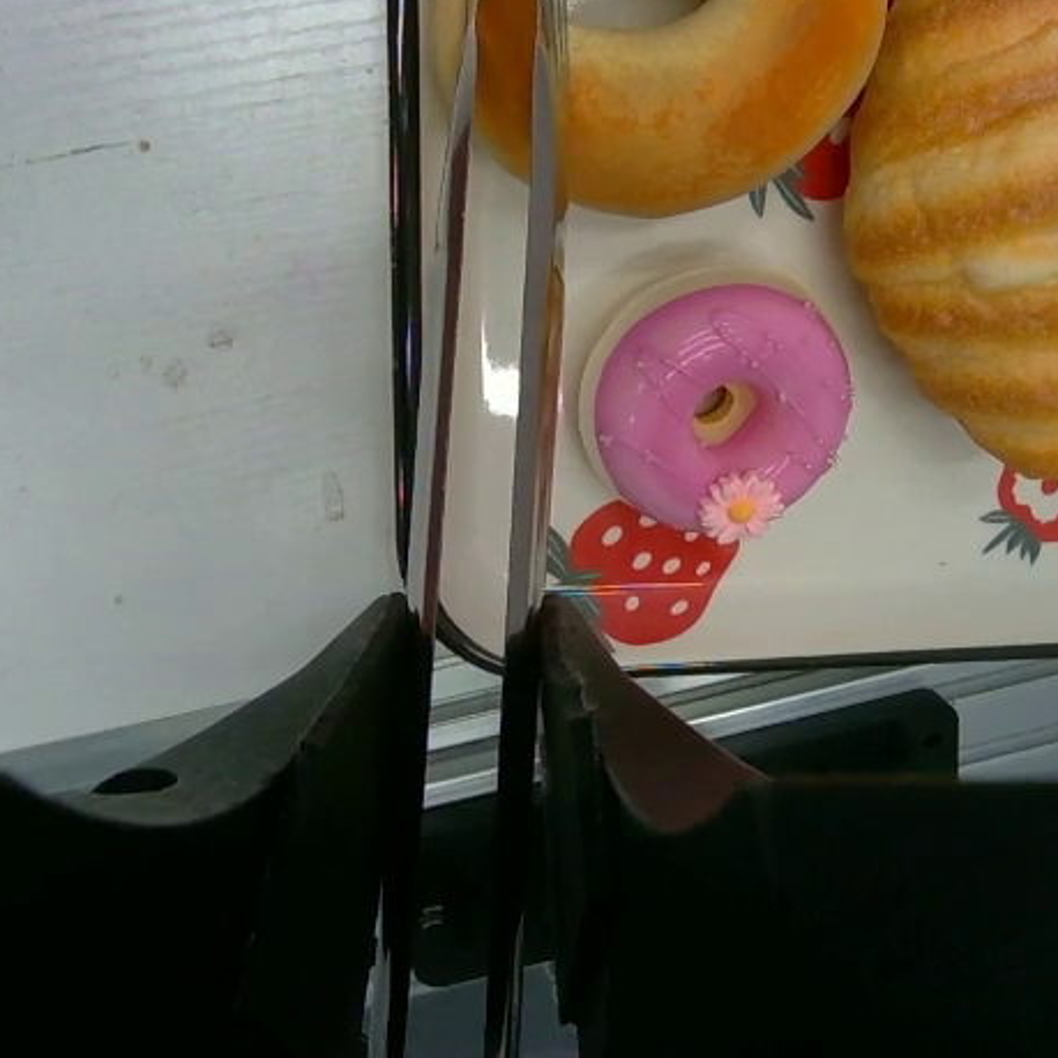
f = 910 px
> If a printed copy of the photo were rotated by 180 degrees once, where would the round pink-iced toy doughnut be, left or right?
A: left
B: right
A
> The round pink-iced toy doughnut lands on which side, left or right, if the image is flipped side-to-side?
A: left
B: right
A
